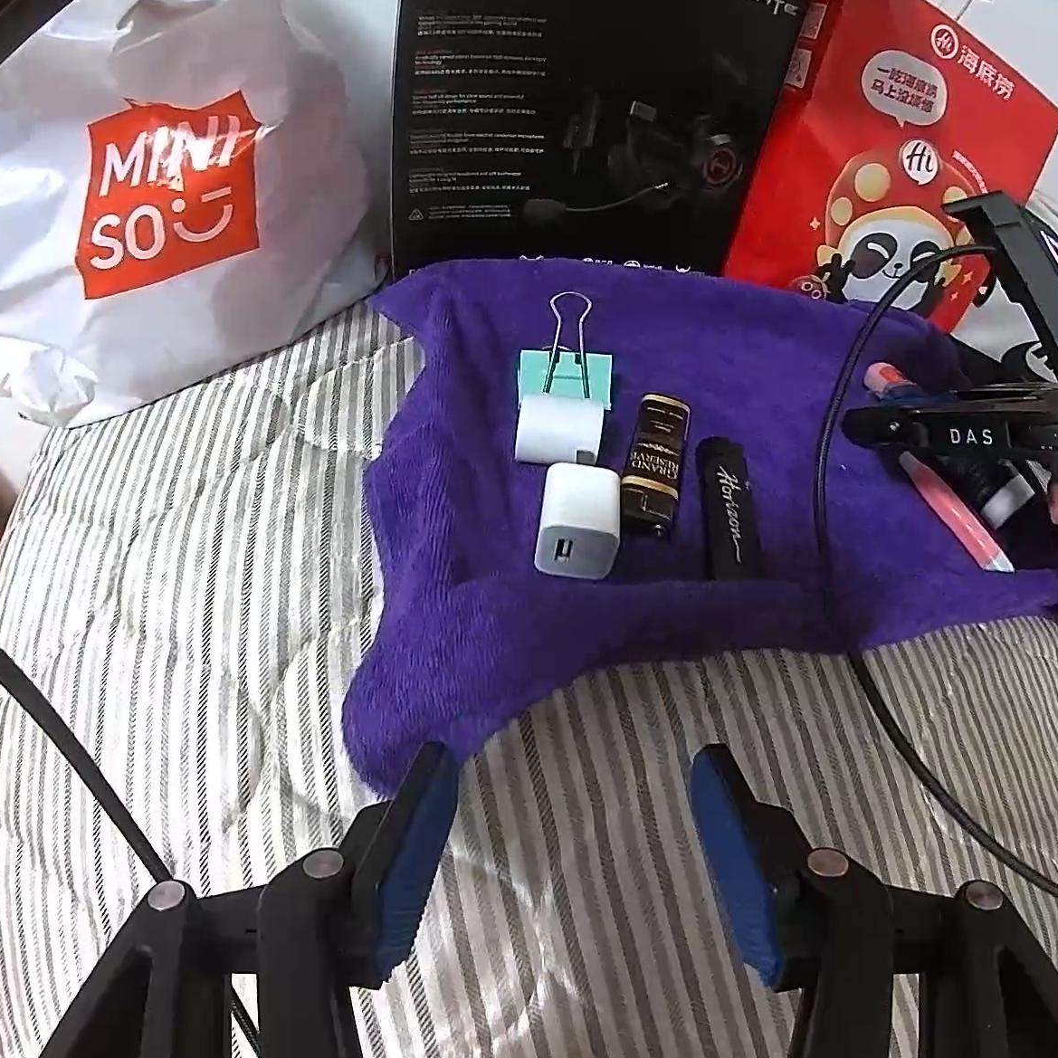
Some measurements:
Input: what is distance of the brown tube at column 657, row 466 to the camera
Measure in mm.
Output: ~214 mm
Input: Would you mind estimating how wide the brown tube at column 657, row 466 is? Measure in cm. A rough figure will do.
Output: ~2 cm
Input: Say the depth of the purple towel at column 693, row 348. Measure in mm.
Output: ~278 mm
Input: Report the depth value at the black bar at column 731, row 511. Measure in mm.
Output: ~207 mm
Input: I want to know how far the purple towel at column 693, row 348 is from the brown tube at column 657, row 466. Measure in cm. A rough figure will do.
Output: ~11 cm
